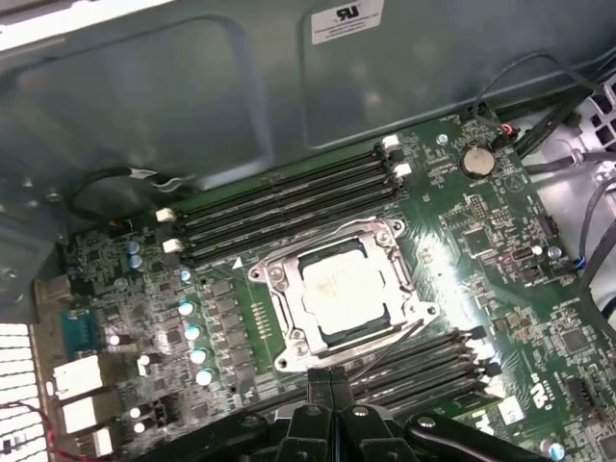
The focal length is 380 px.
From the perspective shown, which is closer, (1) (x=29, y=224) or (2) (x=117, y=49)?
(2) (x=117, y=49)

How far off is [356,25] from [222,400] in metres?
0.205

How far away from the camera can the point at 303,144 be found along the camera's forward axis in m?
0.239

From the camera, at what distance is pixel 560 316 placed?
229mm

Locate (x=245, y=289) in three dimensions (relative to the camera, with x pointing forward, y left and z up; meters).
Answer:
(0.235, 0.037, -0.033)

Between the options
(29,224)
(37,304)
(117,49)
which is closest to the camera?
(117,49)

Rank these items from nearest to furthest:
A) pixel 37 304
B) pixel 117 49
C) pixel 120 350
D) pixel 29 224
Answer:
pixel 117 49 < pixel 29 224 < pixel 37 304 < pixel 120 350

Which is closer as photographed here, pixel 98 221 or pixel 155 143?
pixel 155 143

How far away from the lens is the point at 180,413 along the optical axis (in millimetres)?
218

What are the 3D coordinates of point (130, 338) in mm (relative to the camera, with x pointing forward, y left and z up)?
(228, 106, -62)

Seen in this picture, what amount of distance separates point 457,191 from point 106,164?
8.20 inches

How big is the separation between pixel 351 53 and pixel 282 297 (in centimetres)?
13.7

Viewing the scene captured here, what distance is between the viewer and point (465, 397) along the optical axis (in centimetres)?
20.8

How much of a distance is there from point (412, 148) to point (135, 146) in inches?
6.73

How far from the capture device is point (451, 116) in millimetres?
262

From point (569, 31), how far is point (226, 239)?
235mm

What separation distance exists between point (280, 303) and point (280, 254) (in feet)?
0.097

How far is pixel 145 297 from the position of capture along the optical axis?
0.234 meters

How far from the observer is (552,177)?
266 mm

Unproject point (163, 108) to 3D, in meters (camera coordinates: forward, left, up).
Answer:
(0.168, 0.063, 0.056)

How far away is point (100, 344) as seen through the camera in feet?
0.745

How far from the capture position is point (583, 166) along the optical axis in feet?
0.874

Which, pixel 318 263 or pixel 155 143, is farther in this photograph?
pixel 318 263
